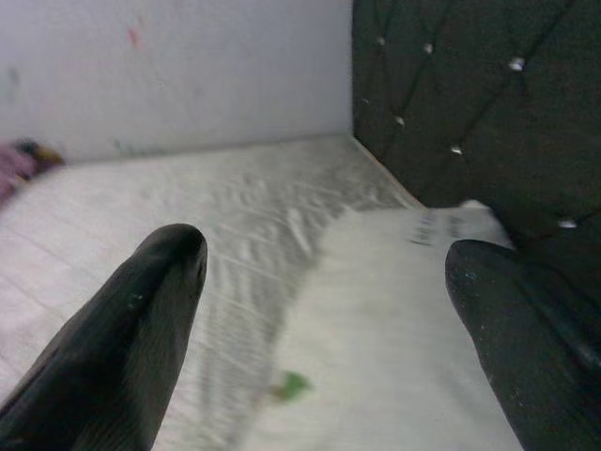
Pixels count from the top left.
**I want to know how far pixel (217, 427) is from the camera. In mm, please.**
493

**Which is farther out, pixel (563, 387) or pixel (377, 194)?**
pixel (377, 194)

**What's the camera's distance to pixel (338, 423), in mm?**
335

**What's farther from the viewpoint: pixel (407, 90) or pixel (500, 114)?**
pixel (407, 90)

**Range to pixel (395, 82), in mm?**
977

